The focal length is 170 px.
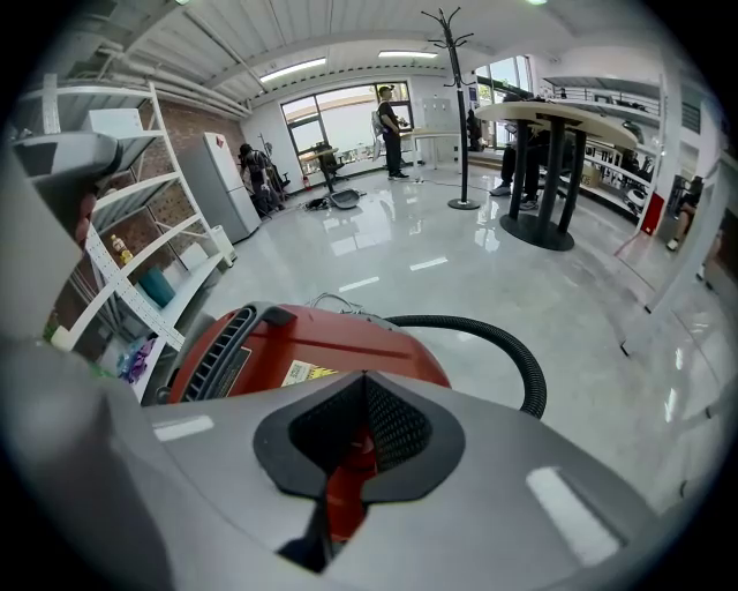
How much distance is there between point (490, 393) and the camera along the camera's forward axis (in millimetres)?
375

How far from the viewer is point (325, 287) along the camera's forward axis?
0.863 meters

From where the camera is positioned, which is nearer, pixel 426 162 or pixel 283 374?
pixel 283 374

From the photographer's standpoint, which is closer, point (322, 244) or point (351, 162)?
point (322, 244)

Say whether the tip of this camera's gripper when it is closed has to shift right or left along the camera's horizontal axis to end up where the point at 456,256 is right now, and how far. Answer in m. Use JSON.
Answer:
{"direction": "right", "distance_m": 0.461}

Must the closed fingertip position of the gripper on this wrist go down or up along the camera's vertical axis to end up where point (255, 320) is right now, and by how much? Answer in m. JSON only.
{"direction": "up", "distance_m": 0.030}

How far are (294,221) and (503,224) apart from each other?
2.141 m

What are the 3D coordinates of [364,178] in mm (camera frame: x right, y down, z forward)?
(-51, -2479, 3511)

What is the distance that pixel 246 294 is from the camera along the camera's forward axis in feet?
3.281

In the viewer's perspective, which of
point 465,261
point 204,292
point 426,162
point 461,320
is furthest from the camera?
point 426,162

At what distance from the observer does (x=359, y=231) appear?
1297 mm

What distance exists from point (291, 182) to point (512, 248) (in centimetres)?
488.1

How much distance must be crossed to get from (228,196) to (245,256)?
0.915m

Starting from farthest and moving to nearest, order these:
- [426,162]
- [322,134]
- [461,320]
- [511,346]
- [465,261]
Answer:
[426,162] → [322,134] → [465,261] → [461,320] → [511,346]

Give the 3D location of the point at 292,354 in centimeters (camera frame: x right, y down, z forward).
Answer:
(-6.3, 5.5, 13.5)

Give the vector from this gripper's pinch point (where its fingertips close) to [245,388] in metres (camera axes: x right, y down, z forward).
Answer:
(-0.092, 0.027, 0.007)

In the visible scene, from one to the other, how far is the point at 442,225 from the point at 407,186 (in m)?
1.417

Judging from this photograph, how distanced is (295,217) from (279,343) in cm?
240.3

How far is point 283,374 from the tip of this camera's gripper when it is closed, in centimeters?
6.4

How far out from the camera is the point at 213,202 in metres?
1.605

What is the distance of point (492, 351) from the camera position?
0.454m

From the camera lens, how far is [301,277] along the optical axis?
991 millimetres

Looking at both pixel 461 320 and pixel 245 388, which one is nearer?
pixel 245 388

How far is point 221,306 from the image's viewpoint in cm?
97.5

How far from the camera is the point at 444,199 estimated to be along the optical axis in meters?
1.519

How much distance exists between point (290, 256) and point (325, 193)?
2.431m

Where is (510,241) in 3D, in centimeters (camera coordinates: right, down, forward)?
(82.7, -27.5, 82.5)
